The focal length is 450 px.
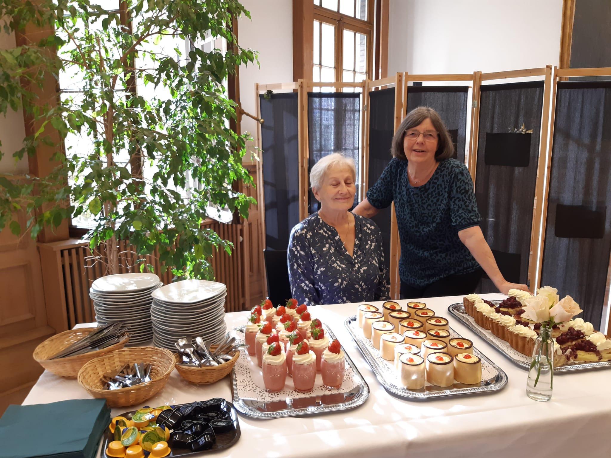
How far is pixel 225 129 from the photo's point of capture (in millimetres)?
1982

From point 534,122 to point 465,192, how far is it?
4.59 feet

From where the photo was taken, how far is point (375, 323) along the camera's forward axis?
1.58 meters

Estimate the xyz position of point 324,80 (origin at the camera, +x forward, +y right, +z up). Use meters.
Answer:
(5.00, 0.21, 1.65)

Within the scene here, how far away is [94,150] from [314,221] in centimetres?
118

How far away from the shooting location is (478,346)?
1.59 meters

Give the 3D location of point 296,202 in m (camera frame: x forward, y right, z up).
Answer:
(3.82, -0.08, 0.22)

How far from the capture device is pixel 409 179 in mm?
2418

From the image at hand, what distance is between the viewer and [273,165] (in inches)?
153

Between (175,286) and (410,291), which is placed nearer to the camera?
(175,286)

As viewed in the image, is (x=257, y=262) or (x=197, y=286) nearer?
(x=197, y=286)

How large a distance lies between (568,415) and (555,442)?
8cm

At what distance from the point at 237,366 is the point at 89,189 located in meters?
0.80

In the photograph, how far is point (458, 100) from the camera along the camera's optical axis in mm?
3410

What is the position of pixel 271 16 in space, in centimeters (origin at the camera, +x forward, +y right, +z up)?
(422, -32, 199)

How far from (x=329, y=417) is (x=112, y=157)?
1.72m

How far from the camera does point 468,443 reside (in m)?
1.16

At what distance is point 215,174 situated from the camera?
2.31 meters

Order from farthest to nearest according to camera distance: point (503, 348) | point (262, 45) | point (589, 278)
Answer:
1. point (262, 45)
2. point (589, 278)
3. point (503, 348)

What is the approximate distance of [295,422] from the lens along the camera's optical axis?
1.17 meters

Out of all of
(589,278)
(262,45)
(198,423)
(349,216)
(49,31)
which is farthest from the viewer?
(262,45)

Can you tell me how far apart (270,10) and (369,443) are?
4.05 meters

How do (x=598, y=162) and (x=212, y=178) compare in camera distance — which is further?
(x=598, y=162)
